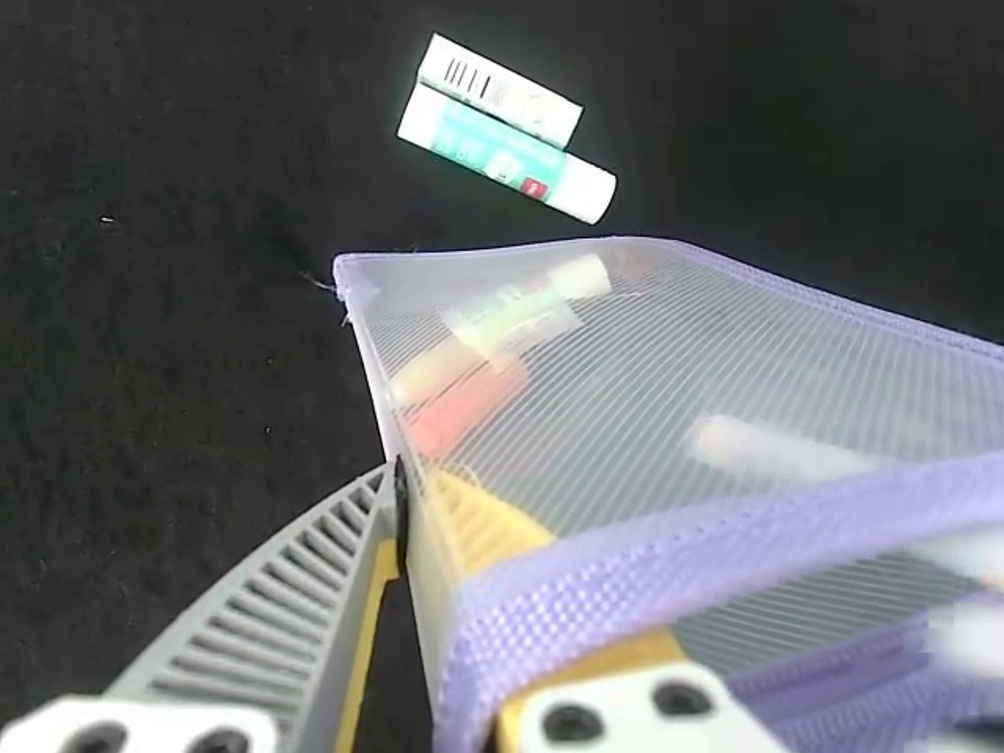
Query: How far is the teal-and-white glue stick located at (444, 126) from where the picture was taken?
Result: 11.1 inches
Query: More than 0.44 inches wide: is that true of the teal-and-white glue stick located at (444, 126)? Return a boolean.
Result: true
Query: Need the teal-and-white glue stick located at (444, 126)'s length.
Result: 3.5 inches
